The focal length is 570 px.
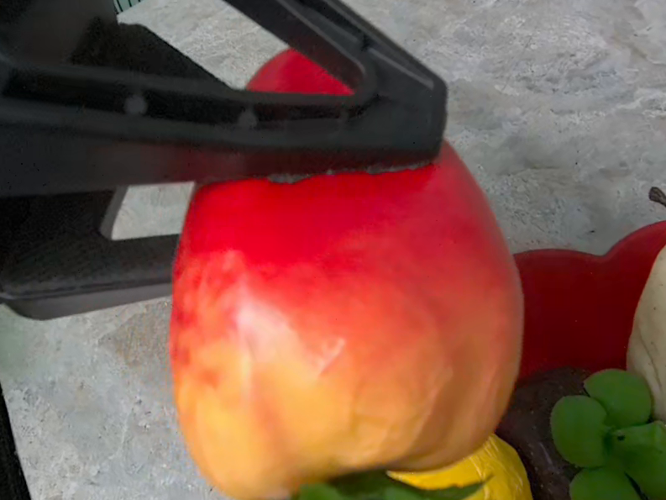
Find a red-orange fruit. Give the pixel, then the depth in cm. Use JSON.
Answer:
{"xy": [343, 334], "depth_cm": 7.5}

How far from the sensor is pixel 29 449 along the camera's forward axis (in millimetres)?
313

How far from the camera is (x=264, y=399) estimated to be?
0.251ft

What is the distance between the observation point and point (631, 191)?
308 millimetres

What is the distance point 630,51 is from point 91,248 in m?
0.367

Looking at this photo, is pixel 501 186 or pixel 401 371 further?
pixel 501 186

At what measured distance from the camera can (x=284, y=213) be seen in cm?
8.3

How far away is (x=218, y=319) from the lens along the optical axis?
0.079m

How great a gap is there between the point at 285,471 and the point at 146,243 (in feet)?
0.199

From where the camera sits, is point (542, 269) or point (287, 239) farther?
point (542, 269)

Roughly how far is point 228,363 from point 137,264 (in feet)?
0.165

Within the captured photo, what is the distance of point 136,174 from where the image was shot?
7.8 cm

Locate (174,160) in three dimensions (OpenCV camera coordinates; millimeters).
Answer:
(-22, -12, 78)

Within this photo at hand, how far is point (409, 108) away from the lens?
89mm

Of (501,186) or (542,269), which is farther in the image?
(501,186)

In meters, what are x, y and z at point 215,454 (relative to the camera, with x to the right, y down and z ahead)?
(-0.016, 0.026, 0.081)

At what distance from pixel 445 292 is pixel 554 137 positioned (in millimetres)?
294

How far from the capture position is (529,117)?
352 millimetres
